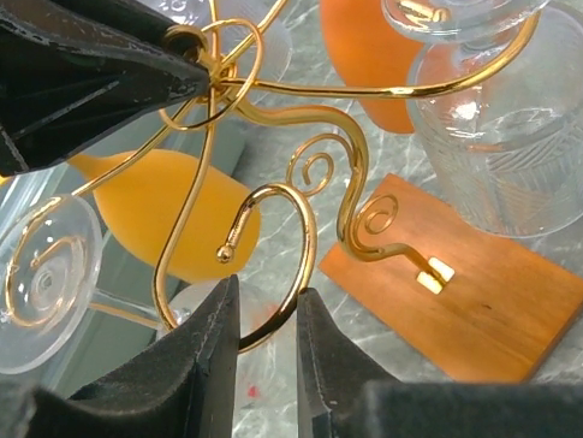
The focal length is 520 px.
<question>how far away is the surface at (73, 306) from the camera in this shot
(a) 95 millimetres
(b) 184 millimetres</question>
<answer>b</answer>
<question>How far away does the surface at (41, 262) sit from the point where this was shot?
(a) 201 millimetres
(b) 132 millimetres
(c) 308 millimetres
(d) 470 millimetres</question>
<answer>a</answer>
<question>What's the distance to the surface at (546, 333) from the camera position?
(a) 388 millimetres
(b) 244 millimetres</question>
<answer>a</answer>
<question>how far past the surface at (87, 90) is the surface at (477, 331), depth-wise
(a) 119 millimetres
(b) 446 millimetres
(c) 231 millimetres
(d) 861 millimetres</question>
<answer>c</answer>
